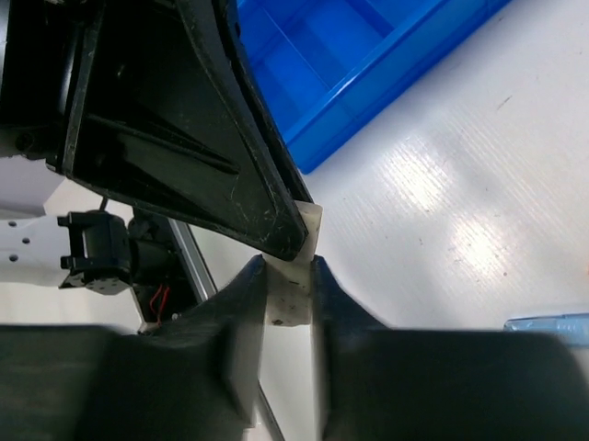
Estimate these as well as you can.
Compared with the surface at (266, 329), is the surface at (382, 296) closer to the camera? Yes
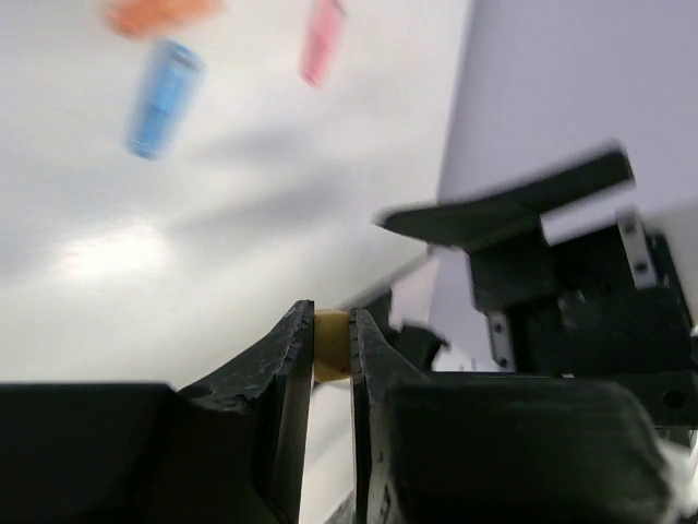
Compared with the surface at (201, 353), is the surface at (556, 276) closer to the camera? Yes
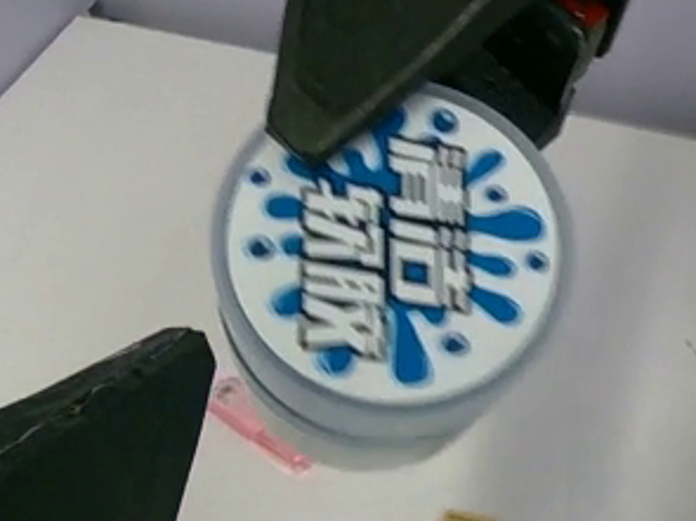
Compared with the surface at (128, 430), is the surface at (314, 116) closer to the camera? No
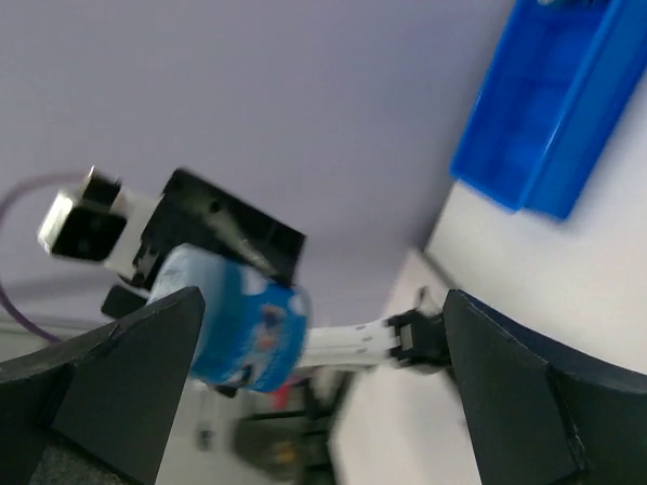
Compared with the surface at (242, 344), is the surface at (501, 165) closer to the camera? No
